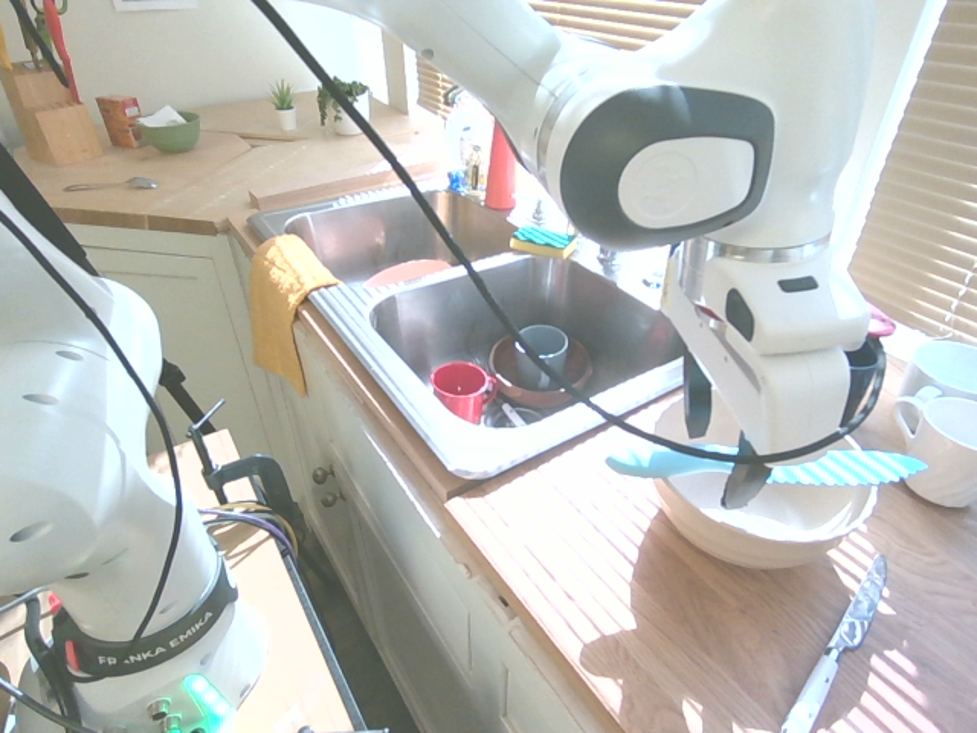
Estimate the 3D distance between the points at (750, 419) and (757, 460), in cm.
5.4
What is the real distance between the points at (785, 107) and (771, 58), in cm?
2.5
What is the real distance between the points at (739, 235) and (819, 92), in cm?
8.0
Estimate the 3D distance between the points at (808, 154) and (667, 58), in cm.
9.1
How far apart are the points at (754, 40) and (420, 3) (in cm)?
17.8
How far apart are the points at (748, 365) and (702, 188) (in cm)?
13.3
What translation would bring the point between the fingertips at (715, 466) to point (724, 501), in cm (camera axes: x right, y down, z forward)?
-0.8, 2.0, -4.0
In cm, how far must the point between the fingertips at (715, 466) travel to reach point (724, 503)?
4.6
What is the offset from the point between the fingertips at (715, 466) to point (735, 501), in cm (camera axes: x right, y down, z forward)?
-0.2, 1.9, -4.7
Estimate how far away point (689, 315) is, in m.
0.47
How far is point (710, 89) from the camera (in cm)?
28.8
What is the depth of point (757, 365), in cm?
34.6
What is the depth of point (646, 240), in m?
0.32
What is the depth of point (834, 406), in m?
0.34
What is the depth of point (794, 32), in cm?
28.5
